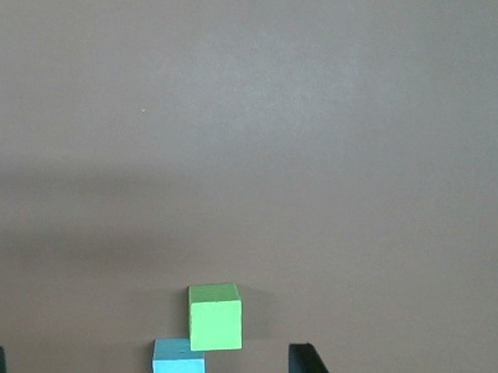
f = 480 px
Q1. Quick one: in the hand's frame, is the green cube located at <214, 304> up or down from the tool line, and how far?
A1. For the arm to point straight at the green cube located at <214, 304>, its up/down shift in the gripper frame is 5.2 in down.

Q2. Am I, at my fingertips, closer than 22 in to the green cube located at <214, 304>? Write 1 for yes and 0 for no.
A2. 1

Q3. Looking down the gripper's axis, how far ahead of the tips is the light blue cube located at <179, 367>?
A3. About 15.0 in along the axis.

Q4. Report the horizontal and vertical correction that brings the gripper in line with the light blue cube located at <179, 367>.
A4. 0.5 in to the right and 8.3 in down to line up with the light blue cube located at <179, 367>.

